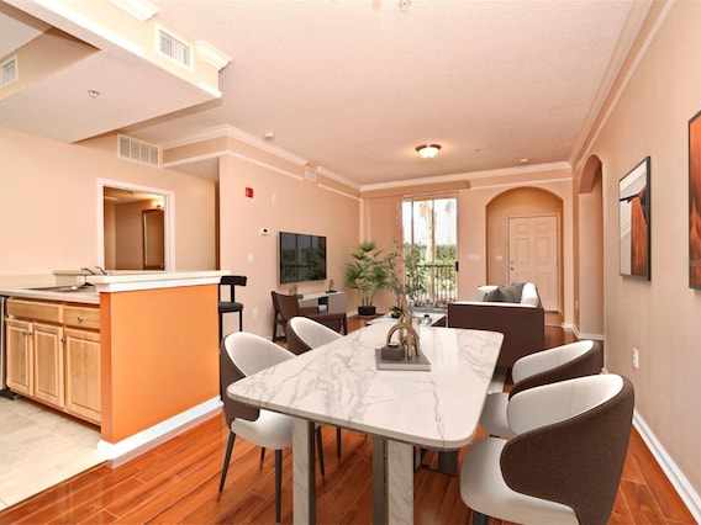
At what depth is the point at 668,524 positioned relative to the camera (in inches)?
65.0

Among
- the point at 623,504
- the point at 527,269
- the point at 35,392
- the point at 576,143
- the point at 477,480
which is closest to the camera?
the point at 477,480

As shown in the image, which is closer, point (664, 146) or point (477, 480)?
point (477, 480)

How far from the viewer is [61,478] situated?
185 centimetres

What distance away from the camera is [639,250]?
2.51 m

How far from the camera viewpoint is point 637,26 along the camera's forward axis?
252cm

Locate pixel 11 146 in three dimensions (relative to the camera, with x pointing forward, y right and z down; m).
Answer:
(3.38, -3.34, -1.15)

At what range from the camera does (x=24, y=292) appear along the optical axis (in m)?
2.66

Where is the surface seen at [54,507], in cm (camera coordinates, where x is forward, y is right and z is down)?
(166, -142, 118)

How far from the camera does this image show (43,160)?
3632 mm

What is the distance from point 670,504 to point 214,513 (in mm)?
2170

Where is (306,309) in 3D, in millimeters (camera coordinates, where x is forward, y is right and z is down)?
(5143, -641, 685)

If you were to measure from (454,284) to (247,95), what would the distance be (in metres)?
5.14

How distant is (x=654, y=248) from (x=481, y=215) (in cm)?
467

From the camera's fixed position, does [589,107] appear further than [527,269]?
No

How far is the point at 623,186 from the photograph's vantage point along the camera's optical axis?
290 centimetres

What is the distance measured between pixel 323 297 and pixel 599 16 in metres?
4.60

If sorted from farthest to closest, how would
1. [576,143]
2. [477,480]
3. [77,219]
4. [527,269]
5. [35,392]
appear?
[527,269], [576,143], [77,219], [35,392], [477,480]

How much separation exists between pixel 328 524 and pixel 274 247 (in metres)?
4.07

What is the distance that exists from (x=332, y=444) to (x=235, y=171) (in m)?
3.45

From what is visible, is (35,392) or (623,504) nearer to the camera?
(623,504)

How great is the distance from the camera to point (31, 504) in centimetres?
167

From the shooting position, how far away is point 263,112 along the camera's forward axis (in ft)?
12.8
